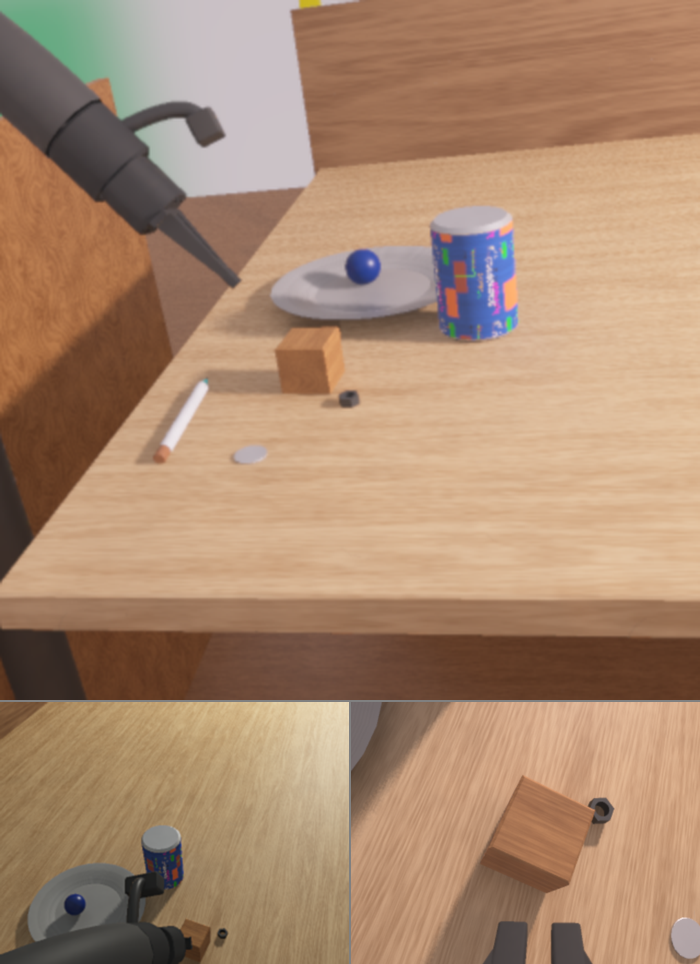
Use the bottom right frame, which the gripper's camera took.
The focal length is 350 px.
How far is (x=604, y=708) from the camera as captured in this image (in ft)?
0.869

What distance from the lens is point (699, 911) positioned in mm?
237

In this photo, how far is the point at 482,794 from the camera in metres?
0.225

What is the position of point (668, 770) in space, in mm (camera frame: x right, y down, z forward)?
(111, -49, 263)

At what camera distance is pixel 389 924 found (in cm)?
19.4

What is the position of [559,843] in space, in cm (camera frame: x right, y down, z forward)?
(1.7, 0.5, 18.0)

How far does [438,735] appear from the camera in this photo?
229 millimetres

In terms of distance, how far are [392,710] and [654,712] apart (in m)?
0.197

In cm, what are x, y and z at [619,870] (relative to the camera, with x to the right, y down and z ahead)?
(6.3, 2.5, 23.2)

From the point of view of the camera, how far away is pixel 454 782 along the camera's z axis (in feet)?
0.731

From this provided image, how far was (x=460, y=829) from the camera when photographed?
0.708 feet

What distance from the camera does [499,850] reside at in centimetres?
17.2

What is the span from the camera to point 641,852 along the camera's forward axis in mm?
239
